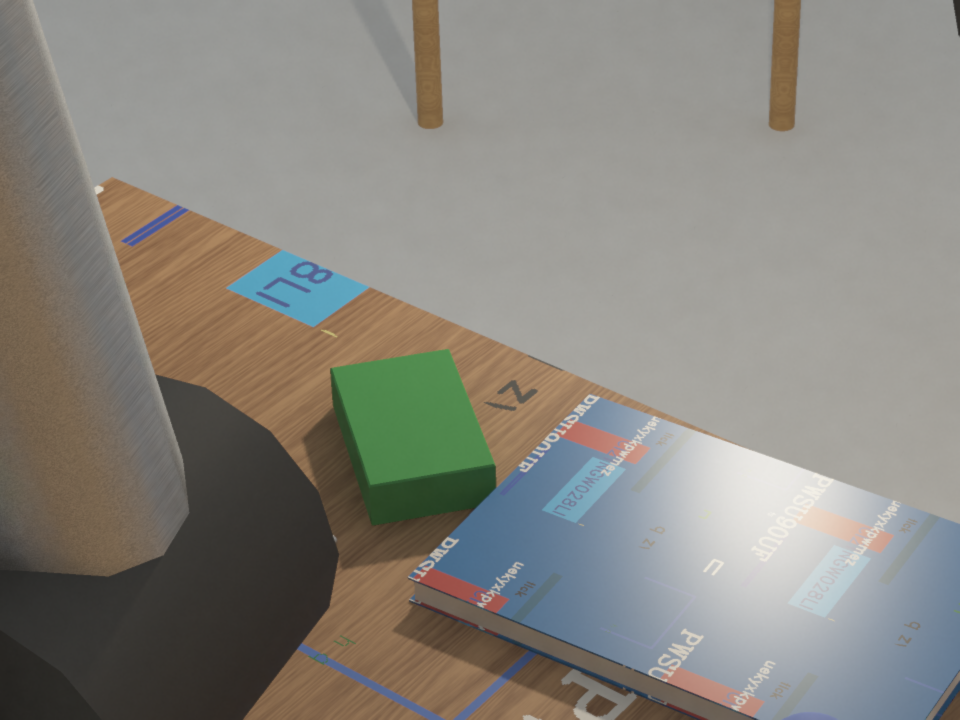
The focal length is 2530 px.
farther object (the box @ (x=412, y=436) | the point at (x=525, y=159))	point at (x=525, y=159)
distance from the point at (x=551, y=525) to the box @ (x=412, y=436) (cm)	8
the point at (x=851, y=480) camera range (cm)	223
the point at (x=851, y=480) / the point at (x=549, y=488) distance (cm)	119
